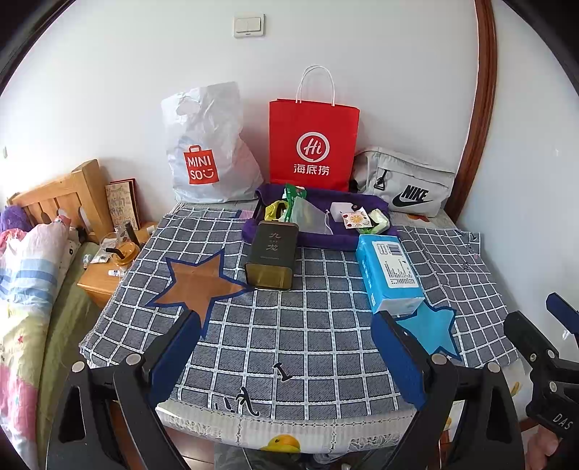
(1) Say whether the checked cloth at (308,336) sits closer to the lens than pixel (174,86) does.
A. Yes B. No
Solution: A.
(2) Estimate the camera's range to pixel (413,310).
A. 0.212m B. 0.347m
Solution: B.
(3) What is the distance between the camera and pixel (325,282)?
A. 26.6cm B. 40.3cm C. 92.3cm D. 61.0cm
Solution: B.
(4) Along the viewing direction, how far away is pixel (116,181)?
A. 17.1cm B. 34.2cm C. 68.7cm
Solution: C.
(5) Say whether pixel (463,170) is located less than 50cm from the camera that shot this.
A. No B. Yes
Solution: A.
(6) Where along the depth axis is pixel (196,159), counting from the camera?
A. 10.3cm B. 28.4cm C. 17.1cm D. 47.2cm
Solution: D.
